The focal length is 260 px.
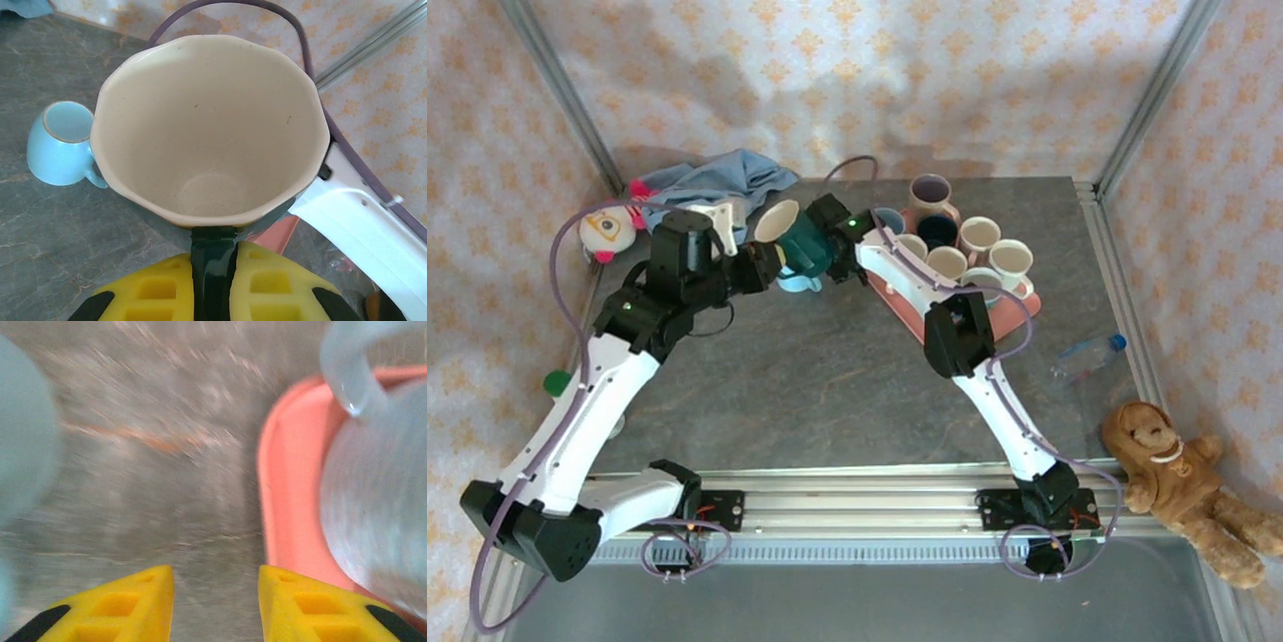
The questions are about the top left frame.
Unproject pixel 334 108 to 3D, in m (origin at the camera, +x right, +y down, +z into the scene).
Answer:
(0.401, -0.171, 0.842)

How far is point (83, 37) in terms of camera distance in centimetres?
48.1

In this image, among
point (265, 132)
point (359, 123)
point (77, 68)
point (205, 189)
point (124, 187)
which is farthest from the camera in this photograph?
point (359, 123)

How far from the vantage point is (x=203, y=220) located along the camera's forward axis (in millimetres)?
72

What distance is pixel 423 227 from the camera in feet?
0.694

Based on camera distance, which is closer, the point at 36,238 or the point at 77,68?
the point at 36,238

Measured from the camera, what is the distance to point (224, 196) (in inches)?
5.91

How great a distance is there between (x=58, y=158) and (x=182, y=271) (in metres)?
0.285

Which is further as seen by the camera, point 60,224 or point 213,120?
point 60,224

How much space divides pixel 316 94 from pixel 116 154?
0.079 metres

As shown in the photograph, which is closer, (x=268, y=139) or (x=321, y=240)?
(x=268, y=139)

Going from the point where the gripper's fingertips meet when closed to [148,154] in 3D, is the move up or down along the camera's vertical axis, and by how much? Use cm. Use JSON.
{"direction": "up", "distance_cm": 3.8}

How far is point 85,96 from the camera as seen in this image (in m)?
0.435

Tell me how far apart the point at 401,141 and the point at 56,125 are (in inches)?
30.87

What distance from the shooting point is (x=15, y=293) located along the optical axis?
291mm

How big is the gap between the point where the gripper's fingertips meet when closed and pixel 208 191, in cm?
6.1

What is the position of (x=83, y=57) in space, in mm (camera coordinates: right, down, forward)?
(-225, -183, 463)

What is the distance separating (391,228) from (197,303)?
191 millimetres

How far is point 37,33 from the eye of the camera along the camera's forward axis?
43.3 centimetres

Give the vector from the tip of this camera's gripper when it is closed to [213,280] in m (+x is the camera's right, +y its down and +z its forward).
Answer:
(0.000, -0.001, -0.019)

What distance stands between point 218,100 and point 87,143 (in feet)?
0.736

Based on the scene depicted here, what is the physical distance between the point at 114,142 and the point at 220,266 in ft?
0.192

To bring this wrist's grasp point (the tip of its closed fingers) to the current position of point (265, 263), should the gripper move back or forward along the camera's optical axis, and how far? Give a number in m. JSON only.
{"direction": "back", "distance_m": 0.017}

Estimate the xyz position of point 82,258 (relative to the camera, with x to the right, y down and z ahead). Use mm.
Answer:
(-166, 126, 339)

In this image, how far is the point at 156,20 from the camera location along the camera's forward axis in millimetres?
541

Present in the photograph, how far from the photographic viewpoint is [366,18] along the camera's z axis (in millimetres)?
666

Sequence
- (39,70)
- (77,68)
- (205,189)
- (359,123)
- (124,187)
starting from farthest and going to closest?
(359,123) → (77,68) → (39,70) → (205,189) → (124,187)
